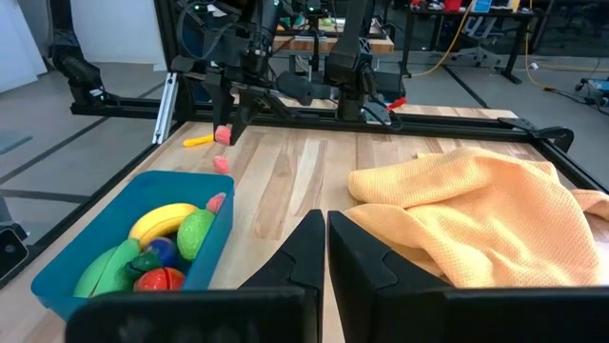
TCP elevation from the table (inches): 8.3
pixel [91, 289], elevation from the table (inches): 1.9
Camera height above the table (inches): 11.3
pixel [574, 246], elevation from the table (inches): 1.3
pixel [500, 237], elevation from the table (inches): 0.9
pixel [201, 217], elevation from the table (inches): 1.9
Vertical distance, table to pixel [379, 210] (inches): 1.7
